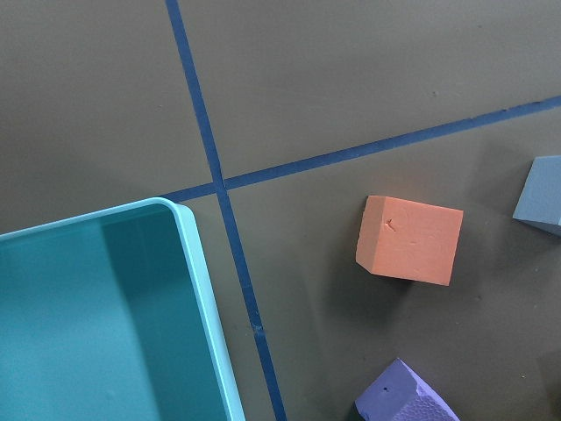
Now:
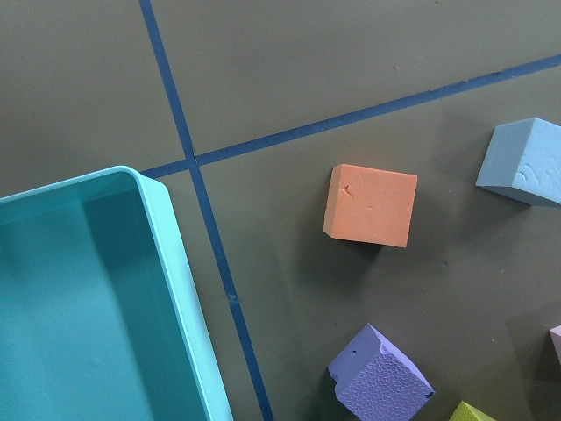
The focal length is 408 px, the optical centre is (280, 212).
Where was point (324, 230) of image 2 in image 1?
[357, 260]
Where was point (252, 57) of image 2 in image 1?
[286, 77]
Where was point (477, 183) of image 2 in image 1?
[514, 216]
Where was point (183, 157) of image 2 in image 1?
[210, 180]
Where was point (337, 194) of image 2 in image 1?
[379, 228]
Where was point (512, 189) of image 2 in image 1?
[555, 226]
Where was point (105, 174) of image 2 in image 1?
[141, 205]
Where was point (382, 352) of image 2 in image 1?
[419, 393]
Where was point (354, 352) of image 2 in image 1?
[385, 389]
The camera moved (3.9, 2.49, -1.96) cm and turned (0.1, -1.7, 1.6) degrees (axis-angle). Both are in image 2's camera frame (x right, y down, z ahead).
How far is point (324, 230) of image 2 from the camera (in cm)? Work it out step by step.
Match in image 1: (357, 260)
Lens distortion: small
Corrected for the turn = (357, 260) rotated by (-0.1, 1.7, -1.6) degrees = (371, 259)
Parallax in x = 371 - 324 = 47 px
Pixels from centre = 371 - 280 = 91 px
Depth = (focal length * move right - pixels from centre * move ahead) / parallax = (408 * 3.9 - 91 * (-1.96)) / 47 = (1591.2 - (-178.36)) / 47 = 1769.56 / 47 = 37.7 cm
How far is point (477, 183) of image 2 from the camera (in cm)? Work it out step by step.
Match in image 1: (514, 216)
Lens distortion: small
Corrected for the turn = (514, 216) rotated by (-0.1, 1.7, -1.6) degrees = (530, 210)
Parallax in x = 530 - 477 = 53 px
Pixels from centre = 530 - 280 = 250 px
Depth = (focal length * move right - pixels from centre * move ahead) / parallax = (408 * 3.9 - 250 * (-1.96)) / 53 = (1591.2 - (-490)) / 53 = 2081.2 / 53 = 39.3 cm
